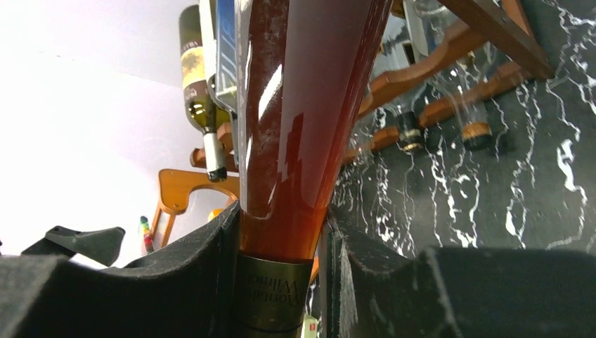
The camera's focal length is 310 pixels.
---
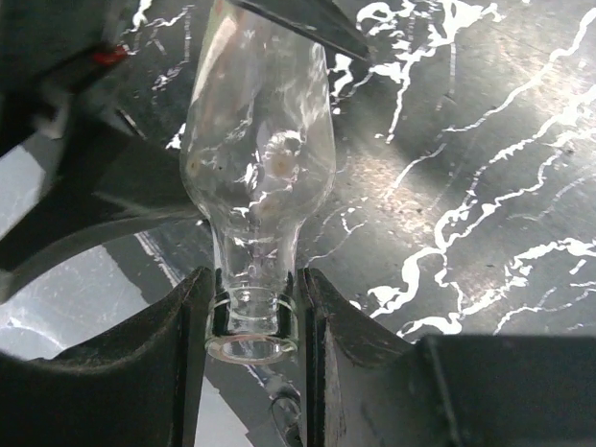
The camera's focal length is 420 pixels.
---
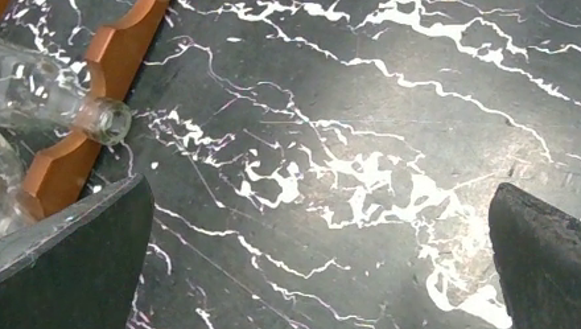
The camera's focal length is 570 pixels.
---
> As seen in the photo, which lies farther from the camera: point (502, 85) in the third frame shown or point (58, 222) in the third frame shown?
point (502, 85) in the third frame shown
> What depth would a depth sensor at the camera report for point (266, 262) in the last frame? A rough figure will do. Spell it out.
thirty-five centimetres
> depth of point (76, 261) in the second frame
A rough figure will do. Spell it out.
forty-six centimetres
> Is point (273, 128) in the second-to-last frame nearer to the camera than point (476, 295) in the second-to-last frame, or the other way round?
point (273, 128) in the second-to-last frame
